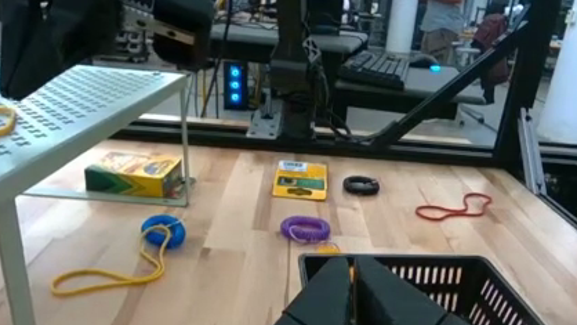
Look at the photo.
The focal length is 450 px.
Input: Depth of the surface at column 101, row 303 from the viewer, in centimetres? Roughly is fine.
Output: I'd estimate 36 centimetres.
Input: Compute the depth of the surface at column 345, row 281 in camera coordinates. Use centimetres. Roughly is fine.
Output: Roughly 9 centimetres from the viewpoint.
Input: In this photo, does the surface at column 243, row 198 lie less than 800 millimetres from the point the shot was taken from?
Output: yes
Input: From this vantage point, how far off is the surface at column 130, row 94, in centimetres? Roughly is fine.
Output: The surface at column 130, row 94 sits about 38 centimetres away.
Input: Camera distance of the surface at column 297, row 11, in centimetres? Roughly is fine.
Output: Depth: 66 centimetres.
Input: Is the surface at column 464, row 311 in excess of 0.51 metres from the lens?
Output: no
